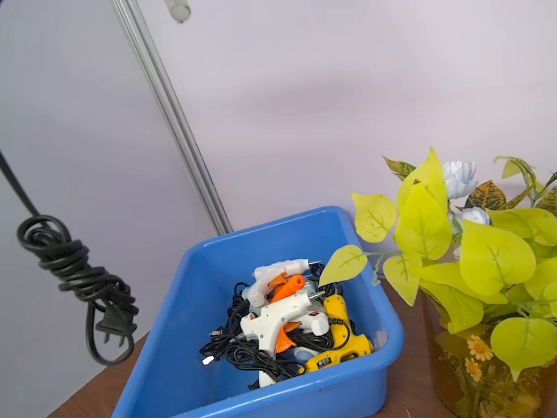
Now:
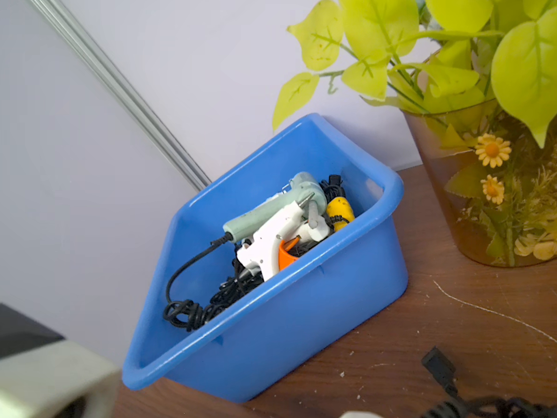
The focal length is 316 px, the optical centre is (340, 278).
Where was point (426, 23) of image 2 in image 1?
[455, 244]
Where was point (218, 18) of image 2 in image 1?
[283, 109]
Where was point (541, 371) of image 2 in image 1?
out of view
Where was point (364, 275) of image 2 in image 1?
[351, 395]
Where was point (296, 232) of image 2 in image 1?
[299, 318]
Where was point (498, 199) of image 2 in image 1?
[475, 377]
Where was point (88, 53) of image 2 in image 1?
[155, 81]
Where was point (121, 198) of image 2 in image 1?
[140, 212]
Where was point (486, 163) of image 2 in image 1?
[473, 353]
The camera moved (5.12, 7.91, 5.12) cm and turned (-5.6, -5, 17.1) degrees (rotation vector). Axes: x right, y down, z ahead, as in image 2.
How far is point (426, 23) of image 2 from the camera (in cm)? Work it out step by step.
Same point in image 1: (455, 244)
Lens distortion: small, but non-square pixels can throw off triangulation
Estimated depth ≈ 21.5 cm
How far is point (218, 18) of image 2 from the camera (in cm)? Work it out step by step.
Same point in image 1: (283, 109)
Lens distortion: small, but non-square pixels can throw off triangulation
Estimated depth ≈ 48.8 cm
